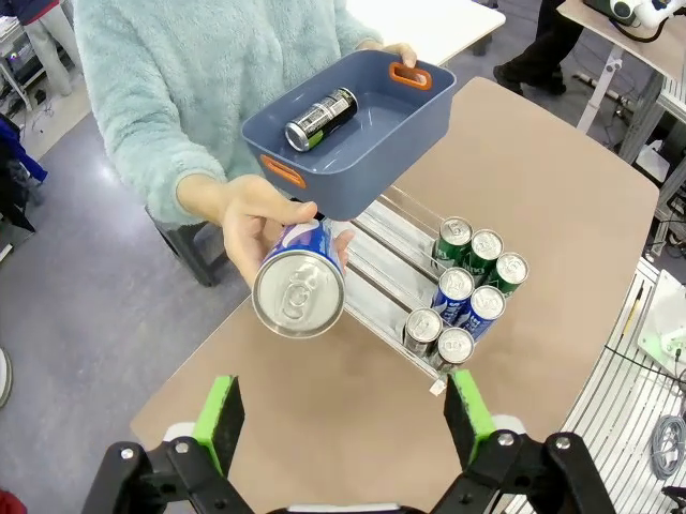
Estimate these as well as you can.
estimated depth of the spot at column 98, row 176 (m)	2.13
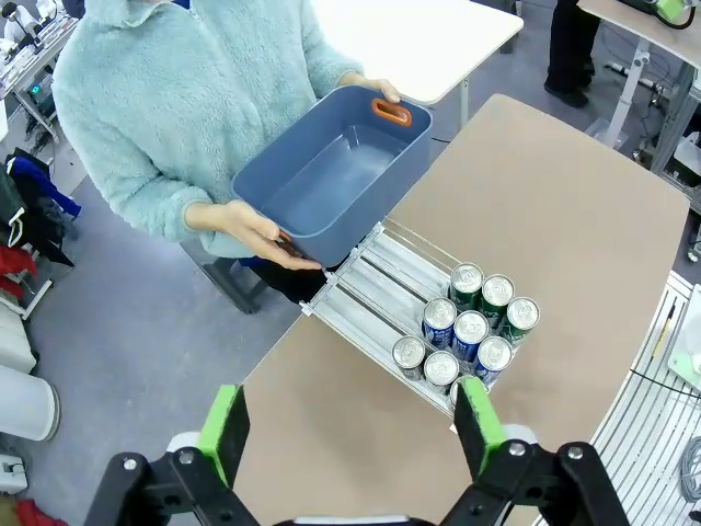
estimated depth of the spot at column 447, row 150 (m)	0.89
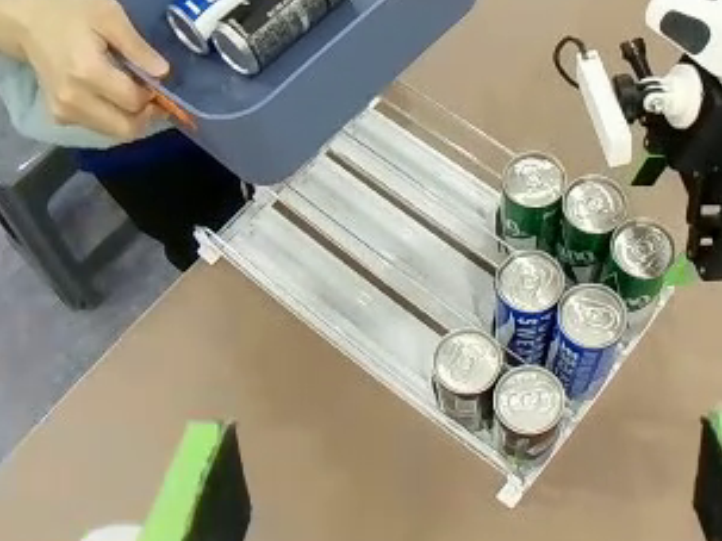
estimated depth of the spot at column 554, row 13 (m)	0.92
